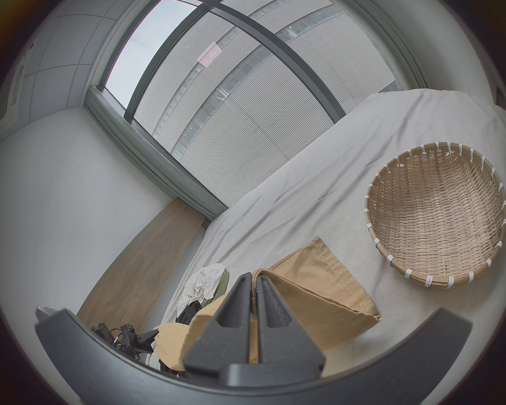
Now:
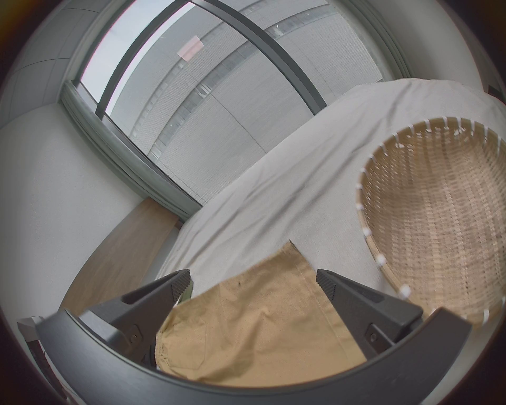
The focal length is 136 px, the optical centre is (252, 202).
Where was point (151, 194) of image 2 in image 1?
[180, 195]
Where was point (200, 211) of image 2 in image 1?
[226, 212]
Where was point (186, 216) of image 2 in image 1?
[212, 216]
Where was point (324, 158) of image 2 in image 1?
[344, 168]
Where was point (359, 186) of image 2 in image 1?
[367, 196]
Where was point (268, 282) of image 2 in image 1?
[301, 266]
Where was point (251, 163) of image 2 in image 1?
[274, 167]
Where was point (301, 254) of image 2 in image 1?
[326, 245]
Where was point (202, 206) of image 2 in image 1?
[227, 207]
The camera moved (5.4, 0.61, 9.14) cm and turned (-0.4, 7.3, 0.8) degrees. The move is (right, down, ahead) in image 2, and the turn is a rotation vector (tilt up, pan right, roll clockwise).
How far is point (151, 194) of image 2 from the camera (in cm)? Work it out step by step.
Same point in image 1: (180, 195)
Lens distortion: too large to triangulate
Depth by eye ≈ 112.7 cm
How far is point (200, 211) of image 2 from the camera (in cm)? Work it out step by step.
Same point in image 1: (226, 212)
Lens distortion: small
With the camera's turn undone = (226, 212) rotated by (0.4, -7.3, -0.8) degrees = (208, 212)
Parallax in x = 208 − 200 = 8 px, too small to triangulate
Depth by eye ≈ 115.7 cm
